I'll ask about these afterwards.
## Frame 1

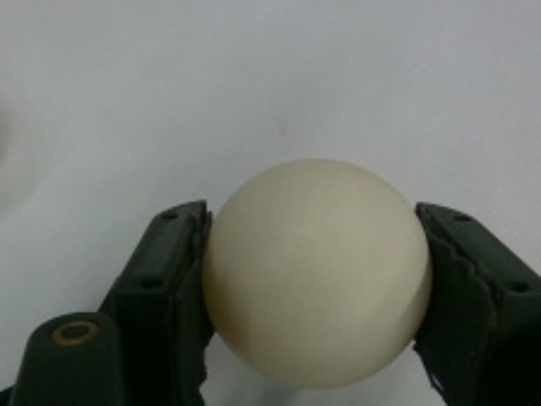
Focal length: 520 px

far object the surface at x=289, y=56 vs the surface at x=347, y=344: the surface at x=289, y=56
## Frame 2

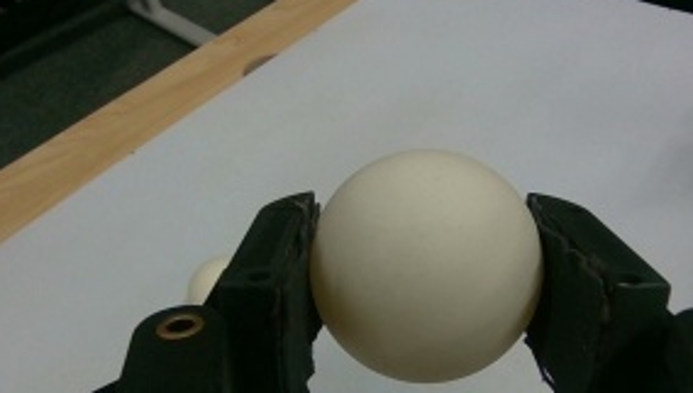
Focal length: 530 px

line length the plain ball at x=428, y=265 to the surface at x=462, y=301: 0.3 inches
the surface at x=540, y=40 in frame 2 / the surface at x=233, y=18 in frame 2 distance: 57.6 inches
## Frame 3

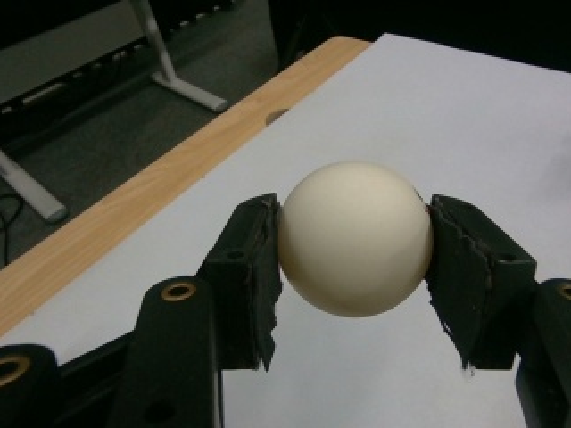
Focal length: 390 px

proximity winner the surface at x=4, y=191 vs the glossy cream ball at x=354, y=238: the glossy cream ball at x=354, y=238
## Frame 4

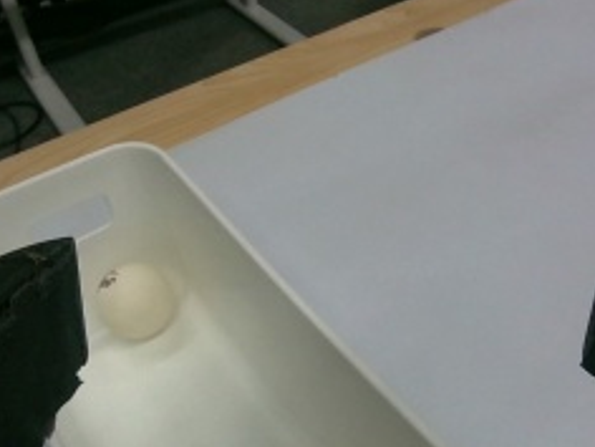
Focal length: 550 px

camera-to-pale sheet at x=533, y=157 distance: 15.9 inches
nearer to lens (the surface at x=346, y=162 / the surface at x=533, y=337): the surface at x=533, y=337
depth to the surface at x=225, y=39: 70.8 inches
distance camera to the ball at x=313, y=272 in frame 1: 2.7 inches
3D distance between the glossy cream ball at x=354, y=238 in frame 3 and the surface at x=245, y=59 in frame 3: 78.8 inches
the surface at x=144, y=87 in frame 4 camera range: 63.4 inches
